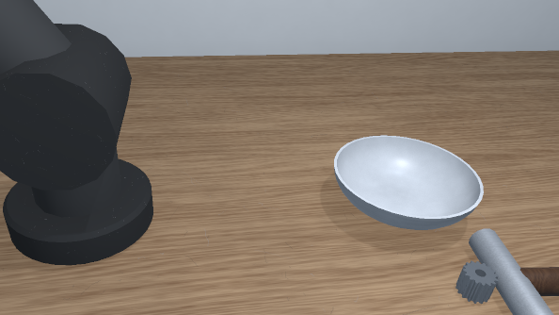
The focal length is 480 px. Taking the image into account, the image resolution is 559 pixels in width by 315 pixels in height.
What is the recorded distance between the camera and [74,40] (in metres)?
0.39

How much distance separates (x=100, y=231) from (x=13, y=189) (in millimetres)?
109

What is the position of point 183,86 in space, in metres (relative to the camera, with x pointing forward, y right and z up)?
(0.742, -0.150, 0.111)

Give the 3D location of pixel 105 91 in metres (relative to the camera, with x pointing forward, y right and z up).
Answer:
(0.363, -0.134, 0.051)

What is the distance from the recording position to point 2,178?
50.7 centimetres

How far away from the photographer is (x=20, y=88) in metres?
0.33

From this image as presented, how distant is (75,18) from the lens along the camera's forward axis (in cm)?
80.7

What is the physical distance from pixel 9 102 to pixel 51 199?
0.10 meters

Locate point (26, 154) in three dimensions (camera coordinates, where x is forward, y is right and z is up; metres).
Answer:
(0.355, -0.193, 0.002)

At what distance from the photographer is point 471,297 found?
41.4cm

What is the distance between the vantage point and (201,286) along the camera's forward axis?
404 mm

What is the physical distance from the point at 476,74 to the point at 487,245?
51.7 centimetres

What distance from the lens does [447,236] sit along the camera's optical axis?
48.8 centimetres

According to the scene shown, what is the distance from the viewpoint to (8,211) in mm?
411

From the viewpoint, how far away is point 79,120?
34.7 centimetres
